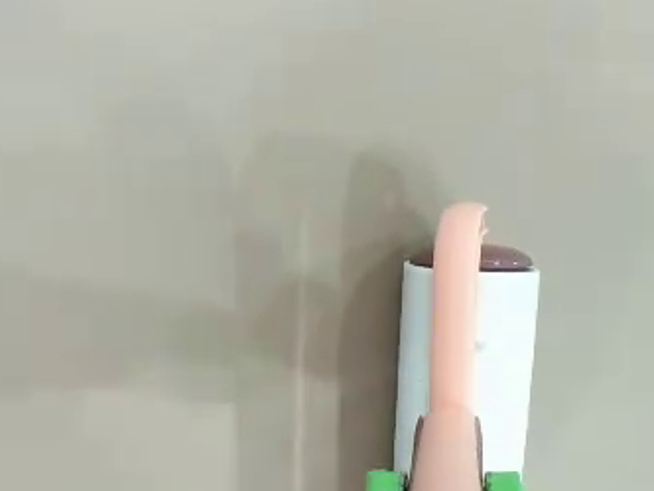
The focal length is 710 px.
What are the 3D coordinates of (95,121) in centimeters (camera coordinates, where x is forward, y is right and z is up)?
(17.1, -5.8, 3.1)

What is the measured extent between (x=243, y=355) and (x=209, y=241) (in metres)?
0.035

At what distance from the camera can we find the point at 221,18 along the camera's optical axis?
19.0cm

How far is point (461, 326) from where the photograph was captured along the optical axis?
0.540 ft

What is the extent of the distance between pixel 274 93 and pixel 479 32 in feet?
0.313

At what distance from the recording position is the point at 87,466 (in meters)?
0.176

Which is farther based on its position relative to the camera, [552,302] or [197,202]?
[552,302]

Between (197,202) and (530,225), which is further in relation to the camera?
(530,225)

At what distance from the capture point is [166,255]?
187 mm

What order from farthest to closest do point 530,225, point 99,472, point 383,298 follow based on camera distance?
1. point 530,225
2. point 383,298
3. point 99,472

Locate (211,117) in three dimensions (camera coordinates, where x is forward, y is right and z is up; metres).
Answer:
(0.192, -0.032, 0.035)

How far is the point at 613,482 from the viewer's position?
0.364 metres

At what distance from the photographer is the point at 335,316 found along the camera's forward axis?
8.89 inches

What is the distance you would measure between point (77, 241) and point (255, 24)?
0.077 m

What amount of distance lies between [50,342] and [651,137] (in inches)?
12.35

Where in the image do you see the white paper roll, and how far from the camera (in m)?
(505, 365), 0.200 m

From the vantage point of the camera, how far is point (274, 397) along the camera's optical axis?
0.699ft

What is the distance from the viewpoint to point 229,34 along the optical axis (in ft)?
0.631
